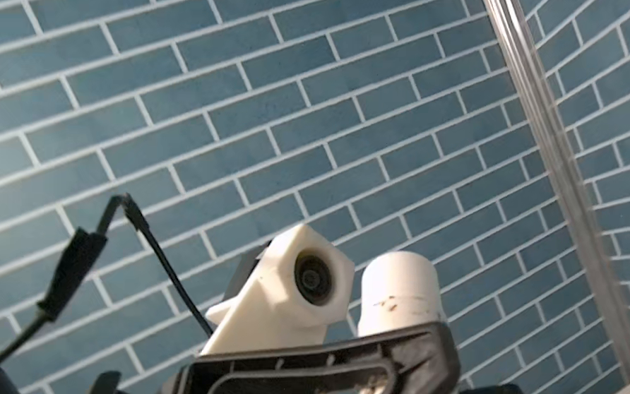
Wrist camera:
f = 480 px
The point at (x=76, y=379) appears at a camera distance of 59.7 centimetres.
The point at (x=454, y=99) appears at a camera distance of 72.7 centimetres.
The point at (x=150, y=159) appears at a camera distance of 65.3 centimetres.
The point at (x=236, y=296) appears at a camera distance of 19.4 centimetres.
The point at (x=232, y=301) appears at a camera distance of 19.4 centimetres.
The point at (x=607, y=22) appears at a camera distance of 58.8 centimetres.
